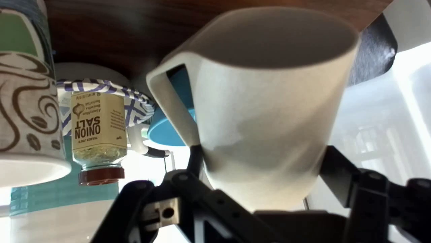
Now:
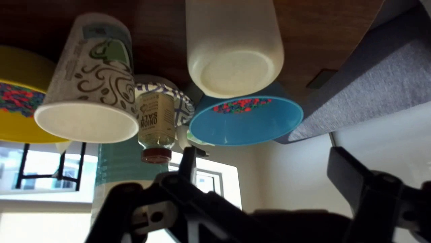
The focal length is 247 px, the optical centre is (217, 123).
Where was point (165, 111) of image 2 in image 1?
[112, 114]
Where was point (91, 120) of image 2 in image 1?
out of view
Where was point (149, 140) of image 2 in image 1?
[90, 157]
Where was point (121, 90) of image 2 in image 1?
[27, 112]
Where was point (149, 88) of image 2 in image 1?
[85, 88]
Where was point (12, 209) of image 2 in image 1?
out of view
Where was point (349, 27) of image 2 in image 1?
[359, 9]
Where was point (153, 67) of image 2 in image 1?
[88, 52]
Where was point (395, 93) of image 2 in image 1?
hidden
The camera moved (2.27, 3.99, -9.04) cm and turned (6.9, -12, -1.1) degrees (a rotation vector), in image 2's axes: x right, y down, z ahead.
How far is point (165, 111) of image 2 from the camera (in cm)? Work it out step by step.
Match in image 1: (112, 114)
Lens distortion: small
Corrected for the turn = (112, 114) rotated by (-6.9, 12, 1.1) degrees = (169, 142)
Parallax in y = 142 − 111 = 31 px
Pixels from centre = 142 − 123 = 19 px
Depth = (focal length × move down − pixels from centre × move ahead) ÷ parallax = (247 × 3.99 − 19 × (-9.04)) ÷ 31 = (985.53 − (-171.76)) ÷ 31 = 1157.29 ÷ 31 = 37.3 cm
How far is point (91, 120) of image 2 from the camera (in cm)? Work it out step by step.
Match in image 1: out of view, so can't triangulate
Depth by eye ≈ 22.9 cm
